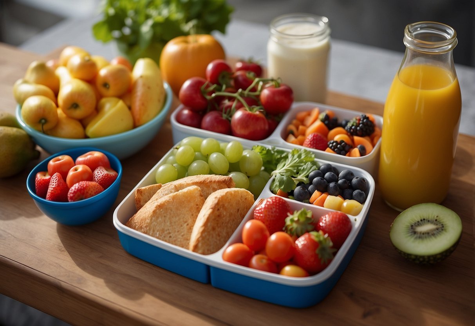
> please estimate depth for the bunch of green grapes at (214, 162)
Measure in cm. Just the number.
73.1
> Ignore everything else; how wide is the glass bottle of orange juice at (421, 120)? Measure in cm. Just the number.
6.9
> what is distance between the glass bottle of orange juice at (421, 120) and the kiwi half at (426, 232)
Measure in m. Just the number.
0.103
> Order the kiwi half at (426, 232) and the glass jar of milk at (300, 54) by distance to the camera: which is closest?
kiwi half
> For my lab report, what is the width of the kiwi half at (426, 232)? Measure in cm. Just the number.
5.3
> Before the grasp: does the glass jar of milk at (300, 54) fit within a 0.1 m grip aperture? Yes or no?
Yes.
